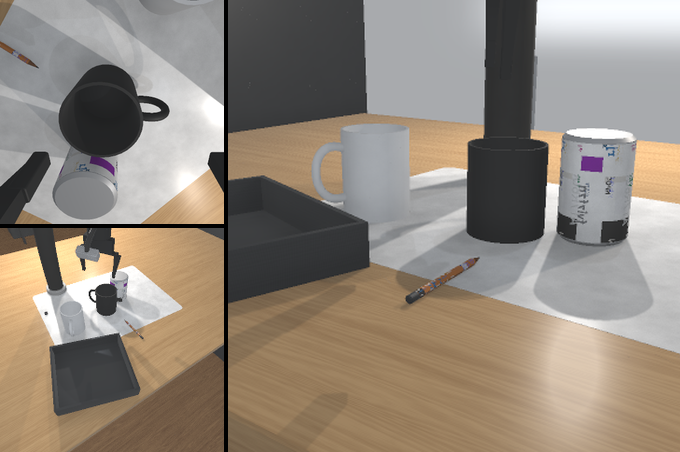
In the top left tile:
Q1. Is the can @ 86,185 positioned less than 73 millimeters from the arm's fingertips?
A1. No.

